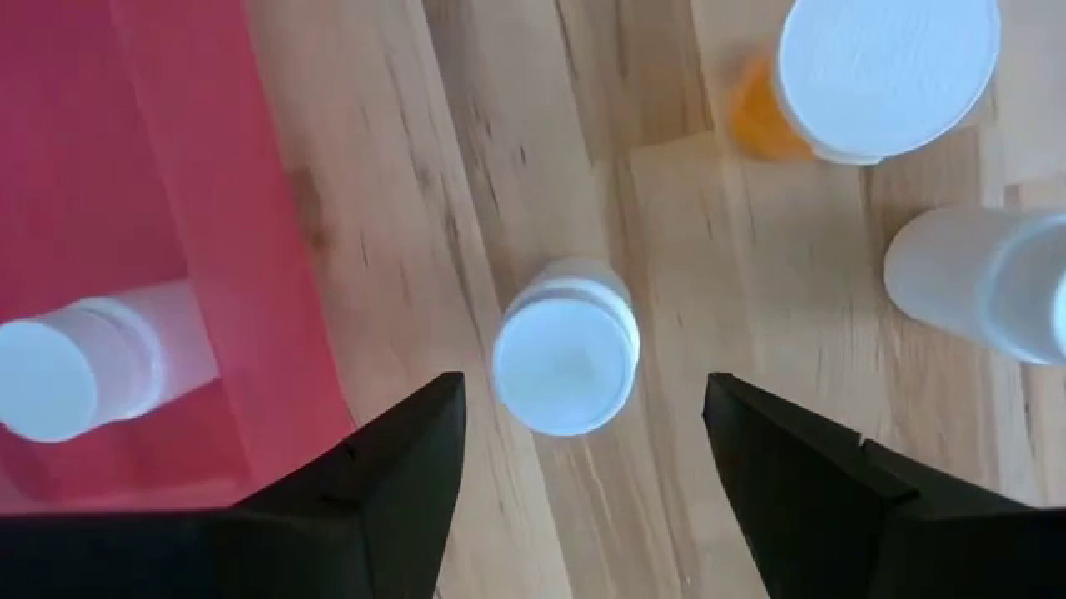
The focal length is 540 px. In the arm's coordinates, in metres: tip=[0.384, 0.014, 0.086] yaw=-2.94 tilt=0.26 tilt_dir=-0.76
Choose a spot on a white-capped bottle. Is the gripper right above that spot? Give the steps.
White-capped bottle: at (567, 353)
Where the gripper would land: (601, 363)
Offset right in the picture: about -0.008 m
Offset up in the picture: about 0.003 m
Picture right, in the arm's axes = (cos(yaw), sin(yaw)) = (cos(-2.94), sin(-2.94)) = (-0.980, -0.200)
Picture up, in the arm's axes = (-sin(yaw), cos(yaw)) = (0.200, -0.980)
Move = offset right * picture right + offset up * picture up = -0.008 * (-0.980, -0.200) + 0.003 * (0.200, -0.980) = (0.008, -0.001) m
Goal = tip + move = (0.384, 0.014) + (0.008, -0.001) = (0.392, 0.013) m
Distance to move = sqrt(0.008^2 + (-0.001)^2) = 0.008 m
Lined up (within 0.02 m)? 0.008 < 0.02, so yes
